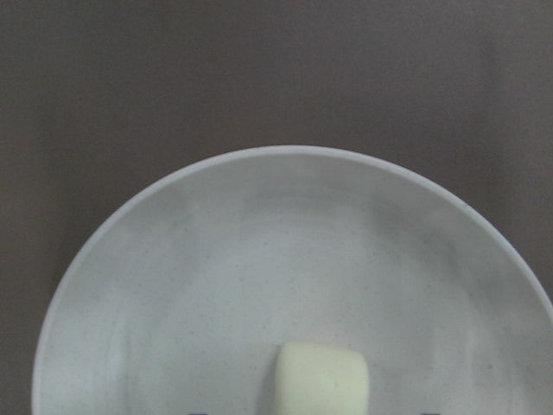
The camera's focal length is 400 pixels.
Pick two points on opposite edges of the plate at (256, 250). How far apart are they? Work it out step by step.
Physical size ≈ 17.0 cm
Edges: (62, 280), (537, 280)
Size in the image = 537 − 62 = 475 px
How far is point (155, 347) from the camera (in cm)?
17.1
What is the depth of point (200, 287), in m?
0.171
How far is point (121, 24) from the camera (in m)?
0.173
